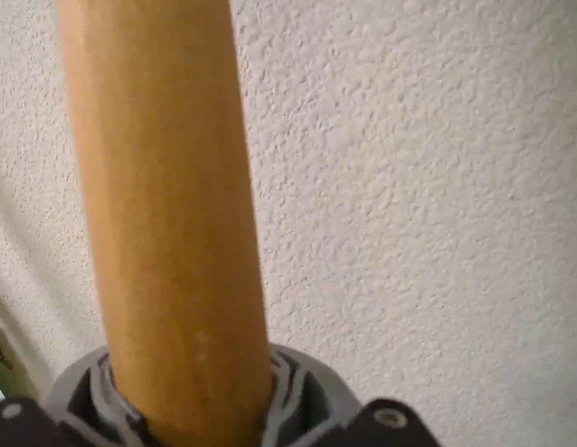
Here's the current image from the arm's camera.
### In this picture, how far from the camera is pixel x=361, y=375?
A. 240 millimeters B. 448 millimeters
A.

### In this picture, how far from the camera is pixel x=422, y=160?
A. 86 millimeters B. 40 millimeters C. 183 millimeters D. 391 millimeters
C.

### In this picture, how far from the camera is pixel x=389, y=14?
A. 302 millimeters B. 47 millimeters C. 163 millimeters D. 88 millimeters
C.

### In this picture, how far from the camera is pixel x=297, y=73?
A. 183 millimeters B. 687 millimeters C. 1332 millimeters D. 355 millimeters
A.

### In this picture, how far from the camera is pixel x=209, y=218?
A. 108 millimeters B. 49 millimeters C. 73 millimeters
C.

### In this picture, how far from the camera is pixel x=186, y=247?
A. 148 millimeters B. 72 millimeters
B.

